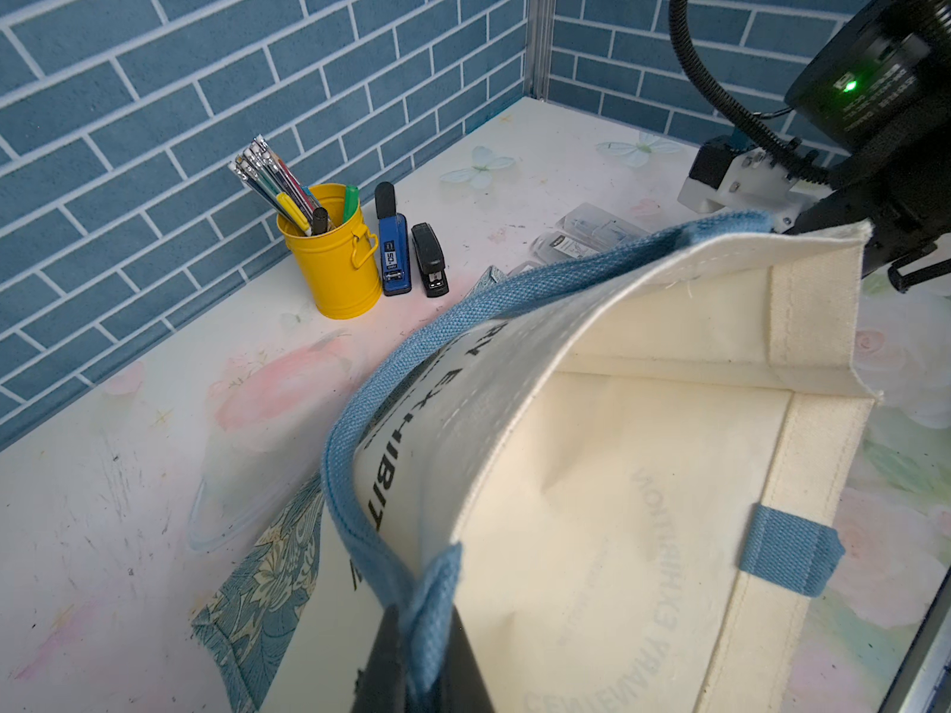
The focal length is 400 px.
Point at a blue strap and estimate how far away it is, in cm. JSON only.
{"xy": [791, 553], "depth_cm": 20.2}
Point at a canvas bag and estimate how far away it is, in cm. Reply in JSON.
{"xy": [565, 466], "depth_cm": 24.0}
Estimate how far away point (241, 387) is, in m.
0.474
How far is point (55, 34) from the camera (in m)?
0.362
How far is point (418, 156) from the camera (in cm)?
68.2
